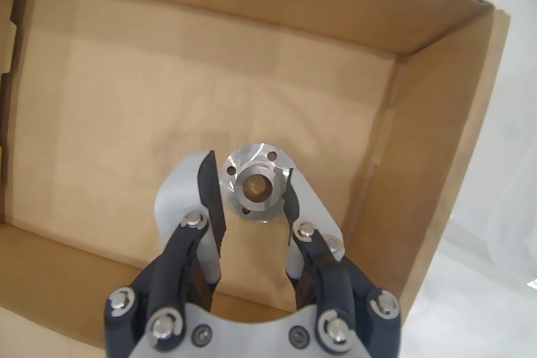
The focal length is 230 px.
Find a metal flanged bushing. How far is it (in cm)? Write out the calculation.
Location: (255, 173)
Opposite edges: (245, 219), (263, 143)
Size in the image = sqrt((263 - 245)**2 + (219 - 143)**2) = 78 px
Actual size ~ 4.9 cm
Depth = focal length * actual size / size in the image = 230 * 4.9 / 78 = 14.4 cm
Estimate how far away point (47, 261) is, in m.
0.172
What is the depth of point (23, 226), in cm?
19.7
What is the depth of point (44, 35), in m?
0.169
